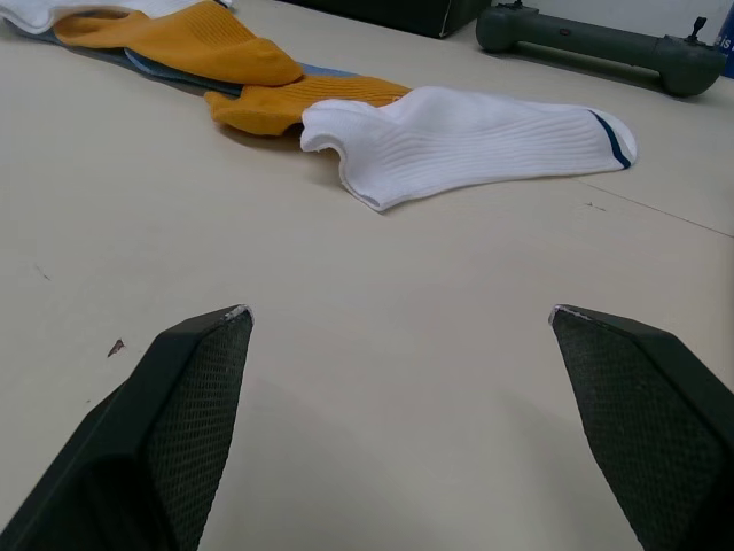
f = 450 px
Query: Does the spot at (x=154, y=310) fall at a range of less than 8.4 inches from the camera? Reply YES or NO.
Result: YES.
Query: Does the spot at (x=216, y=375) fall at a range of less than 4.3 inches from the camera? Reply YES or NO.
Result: YES.
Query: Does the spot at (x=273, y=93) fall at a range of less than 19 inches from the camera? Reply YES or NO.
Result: YES.
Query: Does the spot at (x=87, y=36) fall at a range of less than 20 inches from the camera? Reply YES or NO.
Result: YES.
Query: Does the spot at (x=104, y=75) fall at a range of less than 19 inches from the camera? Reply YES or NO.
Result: YES.
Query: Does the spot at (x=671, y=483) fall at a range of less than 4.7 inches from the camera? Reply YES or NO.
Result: YES.
